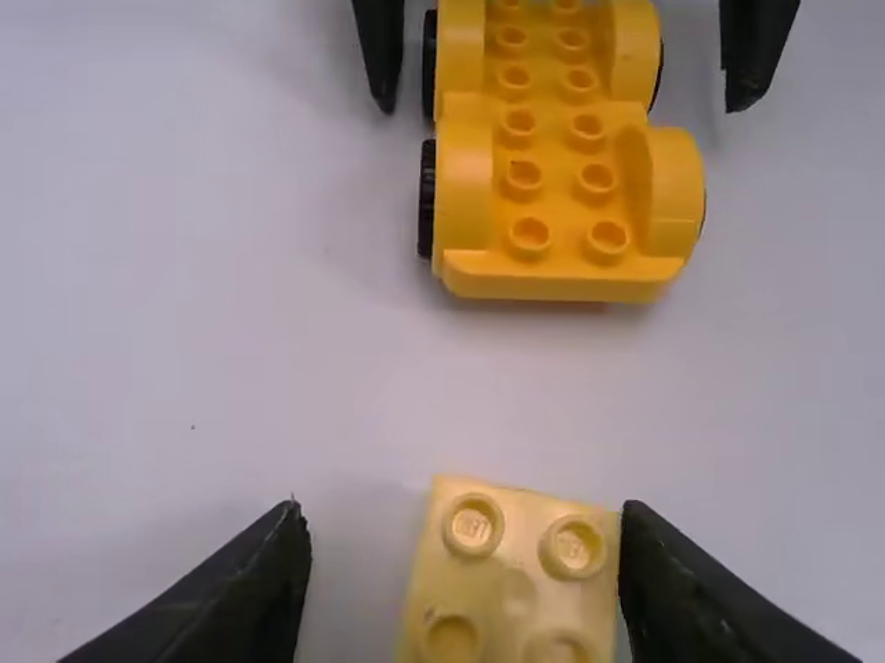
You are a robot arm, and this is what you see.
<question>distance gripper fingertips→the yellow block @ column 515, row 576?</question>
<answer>0.7 inches</answer>
